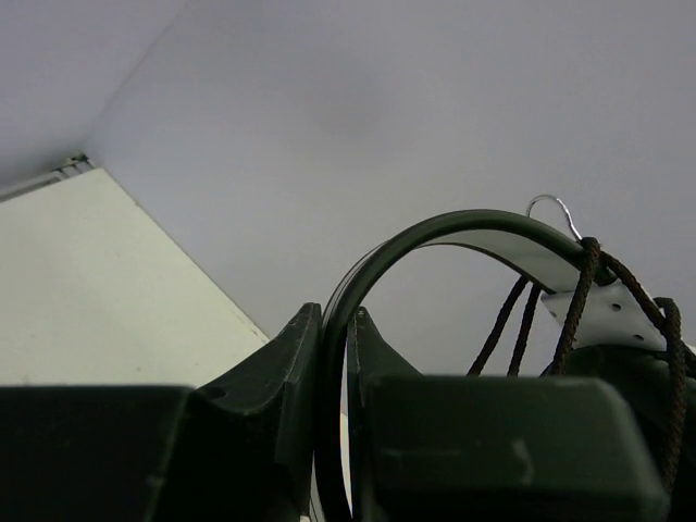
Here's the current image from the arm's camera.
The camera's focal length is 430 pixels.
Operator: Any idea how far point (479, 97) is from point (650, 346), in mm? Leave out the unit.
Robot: 464
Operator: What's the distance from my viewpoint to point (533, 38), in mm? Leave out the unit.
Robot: 515
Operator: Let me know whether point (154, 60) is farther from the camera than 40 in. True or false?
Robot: false
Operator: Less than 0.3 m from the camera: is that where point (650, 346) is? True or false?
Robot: true
